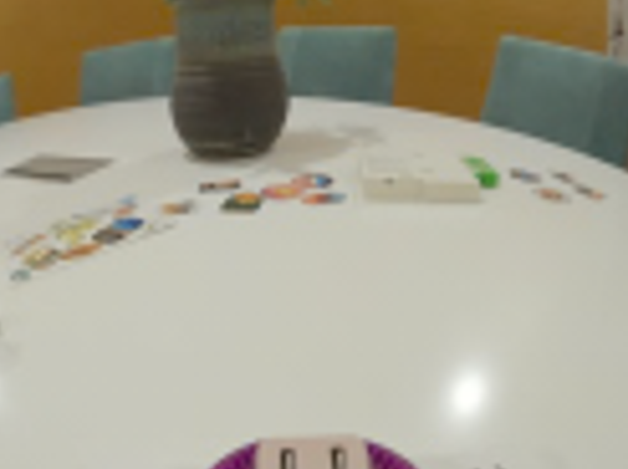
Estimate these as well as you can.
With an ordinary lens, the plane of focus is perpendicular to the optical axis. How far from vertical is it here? 27 deg
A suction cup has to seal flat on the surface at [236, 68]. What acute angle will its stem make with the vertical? 77 deg
